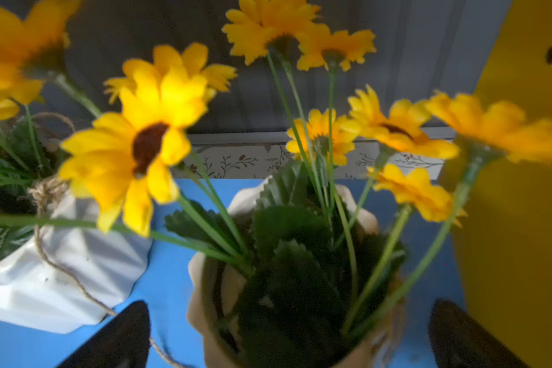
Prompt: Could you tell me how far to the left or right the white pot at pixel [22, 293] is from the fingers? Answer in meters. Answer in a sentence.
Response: To line the gripper up with the white pot at pixel [22, 293], it needs to move 0.145 meters to the left.

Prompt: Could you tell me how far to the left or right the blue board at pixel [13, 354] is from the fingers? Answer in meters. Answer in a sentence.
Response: To line the gripper up with the blue board at pixel [13, 354], it needs to move 0.184 meters to the left.

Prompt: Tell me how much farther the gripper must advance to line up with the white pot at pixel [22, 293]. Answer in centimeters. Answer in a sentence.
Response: The approach-axis offset between the TCP and the white pot at pixel [22, 293] is 4.0 centimeters.

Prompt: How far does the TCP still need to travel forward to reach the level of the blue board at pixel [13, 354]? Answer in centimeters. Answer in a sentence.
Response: The fingertips would come level with the blue board at pixel [13, 354] after a forward move of 4.8 centimeters.

